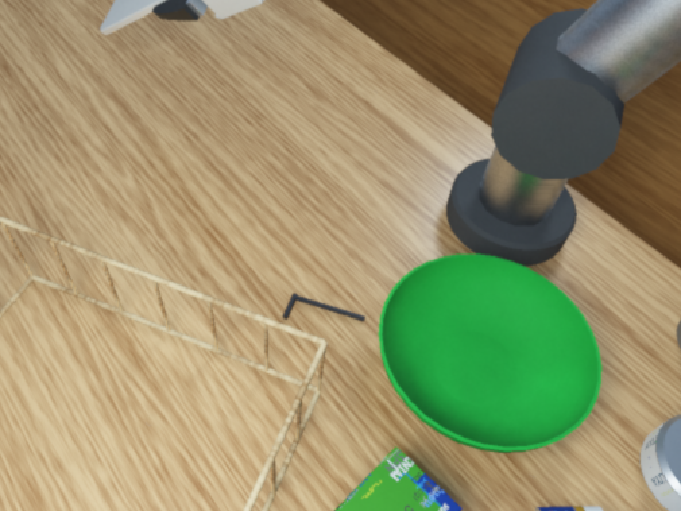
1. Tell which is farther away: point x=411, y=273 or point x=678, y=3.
point x=411, y=273
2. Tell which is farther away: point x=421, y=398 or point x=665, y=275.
point x=665, y=275
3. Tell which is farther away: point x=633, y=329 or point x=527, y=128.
point x=633, y=329
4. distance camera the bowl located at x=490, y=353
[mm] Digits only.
556
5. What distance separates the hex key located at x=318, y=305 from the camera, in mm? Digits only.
572
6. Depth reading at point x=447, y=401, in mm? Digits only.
522
